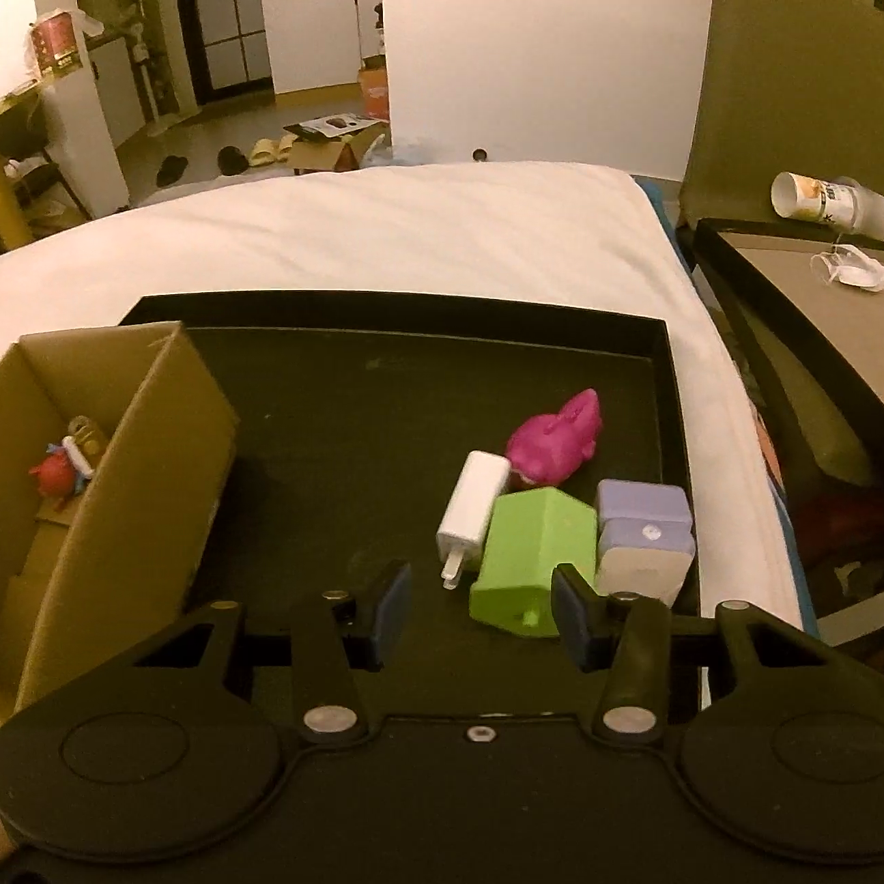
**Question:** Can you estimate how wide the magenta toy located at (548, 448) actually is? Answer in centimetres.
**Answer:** 3.2 cm

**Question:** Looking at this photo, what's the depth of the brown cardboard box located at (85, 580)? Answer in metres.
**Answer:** 0.143 m

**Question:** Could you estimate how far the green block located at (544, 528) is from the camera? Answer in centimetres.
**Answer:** 20.6 cm

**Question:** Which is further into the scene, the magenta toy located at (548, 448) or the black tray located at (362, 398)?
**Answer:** The black tray

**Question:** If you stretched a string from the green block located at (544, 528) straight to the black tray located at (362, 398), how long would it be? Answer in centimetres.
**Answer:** 16.4 cm

